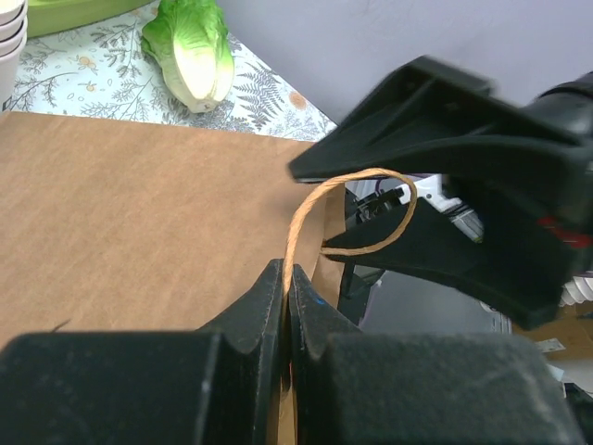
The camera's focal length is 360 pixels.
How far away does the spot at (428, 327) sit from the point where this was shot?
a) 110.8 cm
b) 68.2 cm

b

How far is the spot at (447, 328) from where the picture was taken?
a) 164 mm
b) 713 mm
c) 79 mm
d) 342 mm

b

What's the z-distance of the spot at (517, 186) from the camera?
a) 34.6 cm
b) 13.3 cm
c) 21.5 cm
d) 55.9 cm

b

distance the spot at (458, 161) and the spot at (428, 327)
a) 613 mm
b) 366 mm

a

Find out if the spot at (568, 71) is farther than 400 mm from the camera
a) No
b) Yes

b

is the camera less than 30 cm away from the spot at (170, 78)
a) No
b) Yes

a

